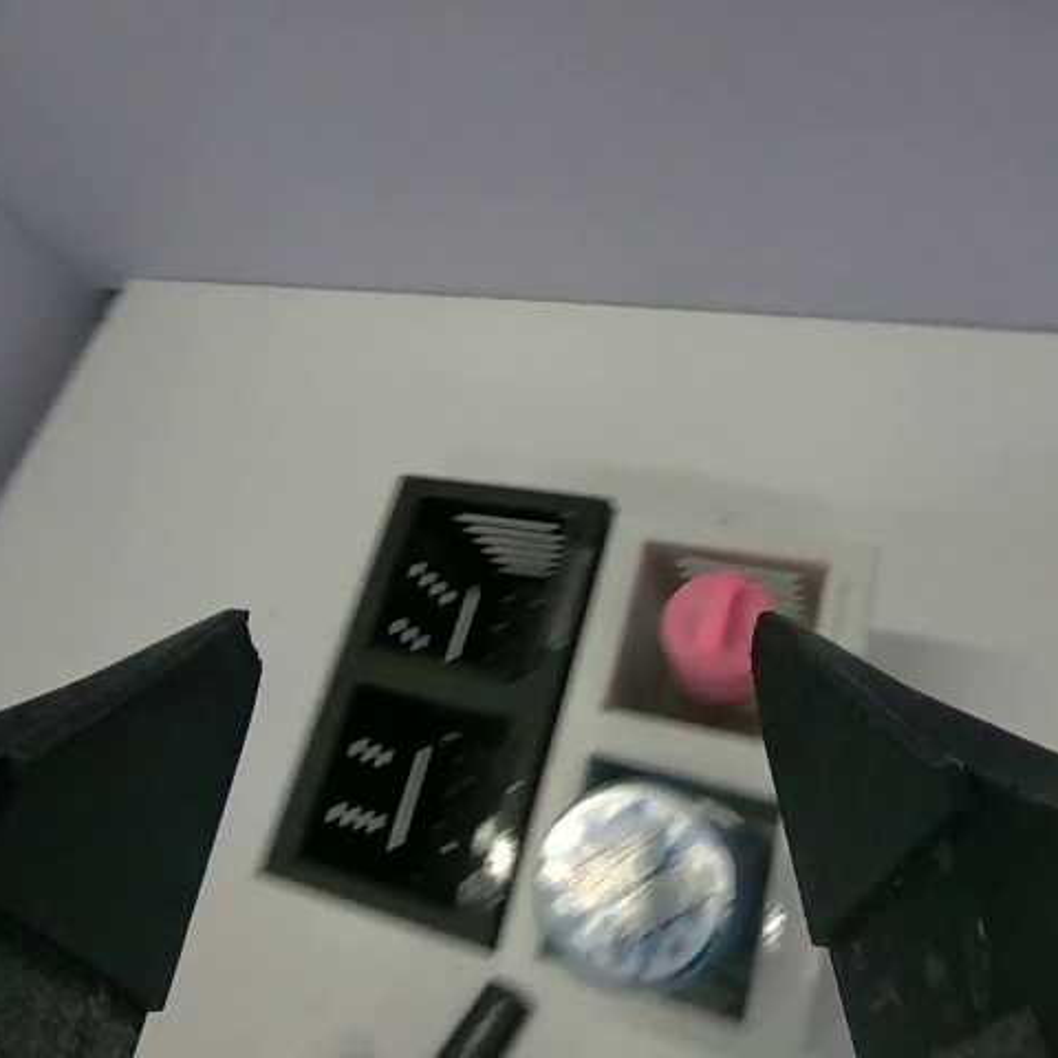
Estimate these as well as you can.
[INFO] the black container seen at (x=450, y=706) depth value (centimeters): 35.9
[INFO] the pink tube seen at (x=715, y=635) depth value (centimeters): 31.0
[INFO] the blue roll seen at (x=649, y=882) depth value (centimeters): 27.2
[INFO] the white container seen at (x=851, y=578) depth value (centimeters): 33.1
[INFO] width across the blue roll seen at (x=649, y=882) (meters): 0.065
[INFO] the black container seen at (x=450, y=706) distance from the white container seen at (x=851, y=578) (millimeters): 168
